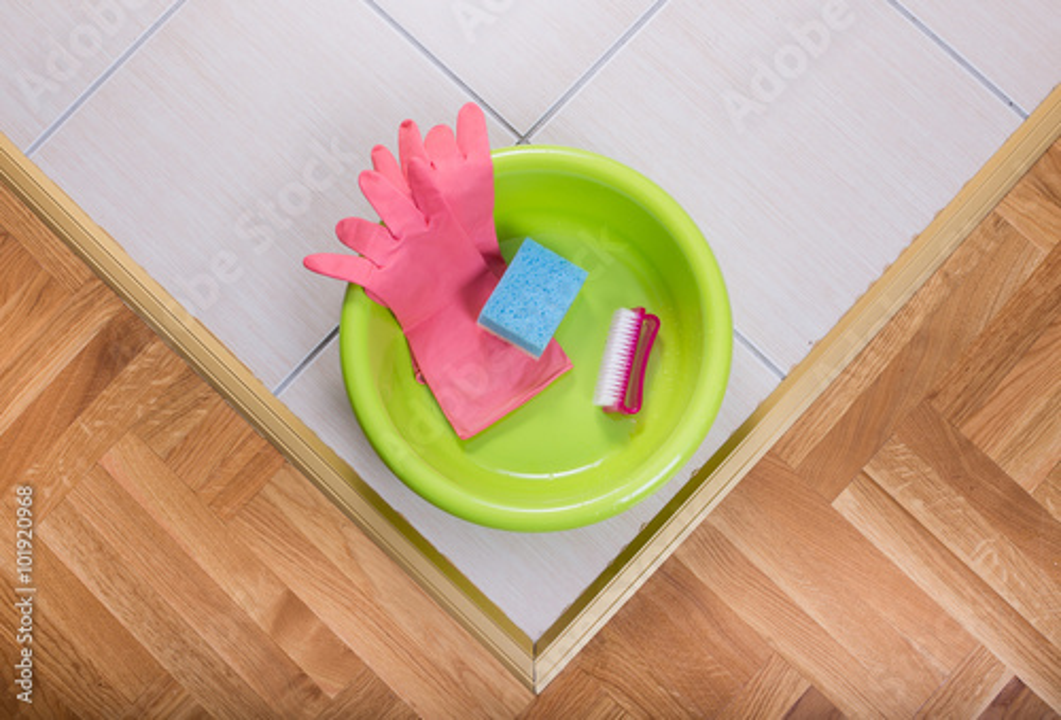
In person, which is bigger, the scrub brush at (627, 360) or the pink rubber glove at (438, 300)?
A. the pink rubber glove
B. the scrub brush
-> A
what is distance of the scrub brush at (627, 360) to the camera
A. 45.9 in
B. 78.2 in
-> A
Tell me how wide the scrub brush at (627, 360) is.
A. 0.9 in
B. 1.6 in
-> B
Please work out how wide the green plastic basin at (561, 419) is.
A. 26.0 in
B. 7.9 in
C. 47.2 in
D. 14.3 in
-> D
How wide is the blue sponge at (531, 298) where the fingers would close on it?
A. 2.7 in
B. 8.0 in
C. 4.6 in
-> A
